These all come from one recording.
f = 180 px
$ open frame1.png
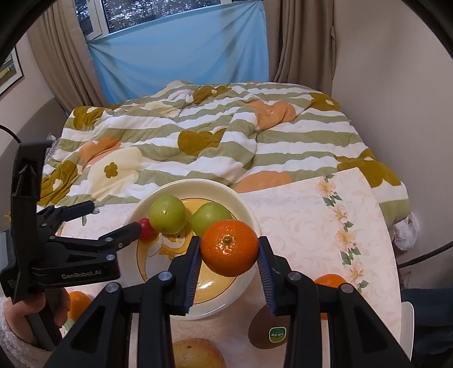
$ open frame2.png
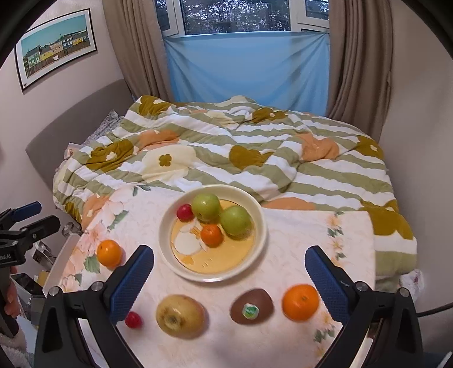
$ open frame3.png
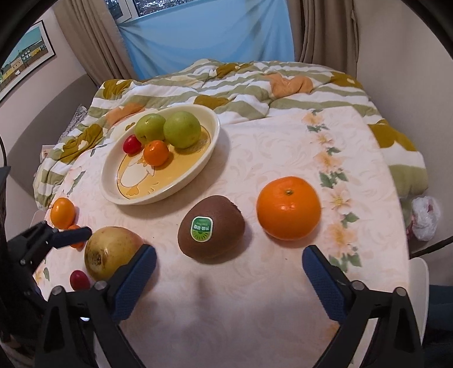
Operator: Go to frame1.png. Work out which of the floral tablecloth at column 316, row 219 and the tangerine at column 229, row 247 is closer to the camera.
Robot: The tangerine, it seems.
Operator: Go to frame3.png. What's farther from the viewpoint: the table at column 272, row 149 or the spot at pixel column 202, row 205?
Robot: The table at column 272, row 149 is more distant.
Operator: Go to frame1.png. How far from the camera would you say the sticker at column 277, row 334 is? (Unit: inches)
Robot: 5.1 inches.
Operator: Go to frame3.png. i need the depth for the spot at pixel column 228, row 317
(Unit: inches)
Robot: The camera is 4.9 inches from the spot at pixel column 228, row 317.
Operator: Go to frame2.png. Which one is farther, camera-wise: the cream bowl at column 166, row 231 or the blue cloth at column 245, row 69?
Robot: The blue cloth.
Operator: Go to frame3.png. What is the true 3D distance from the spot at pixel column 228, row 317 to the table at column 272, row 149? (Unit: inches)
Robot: Just about 8.0 inches.
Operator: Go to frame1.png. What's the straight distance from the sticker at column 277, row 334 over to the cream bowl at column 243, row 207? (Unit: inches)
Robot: About 6.6 inches, straight-line.
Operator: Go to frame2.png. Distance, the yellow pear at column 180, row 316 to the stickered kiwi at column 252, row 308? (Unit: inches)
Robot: About 3.8 inches, straight-line.
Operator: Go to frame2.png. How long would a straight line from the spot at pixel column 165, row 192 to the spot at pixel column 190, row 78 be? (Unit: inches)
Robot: approx 53.2 inches
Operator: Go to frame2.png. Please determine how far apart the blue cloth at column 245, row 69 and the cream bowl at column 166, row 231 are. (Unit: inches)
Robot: I'd say 53.4 inches.
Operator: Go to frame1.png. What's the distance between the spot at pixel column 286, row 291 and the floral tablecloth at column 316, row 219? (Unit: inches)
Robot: Roughly 8.5 inches in a straight line.
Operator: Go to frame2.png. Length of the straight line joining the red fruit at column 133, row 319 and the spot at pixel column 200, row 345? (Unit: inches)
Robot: That's roughly 4.5 inches.
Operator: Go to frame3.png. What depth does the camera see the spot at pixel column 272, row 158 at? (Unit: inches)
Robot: Depth: 8.7 inches.
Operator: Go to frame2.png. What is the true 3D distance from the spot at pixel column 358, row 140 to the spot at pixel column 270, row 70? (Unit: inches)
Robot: roughly 32.4 inches
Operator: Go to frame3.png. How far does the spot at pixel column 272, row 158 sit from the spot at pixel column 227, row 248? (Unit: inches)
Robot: Estimated: 5.1 inches.
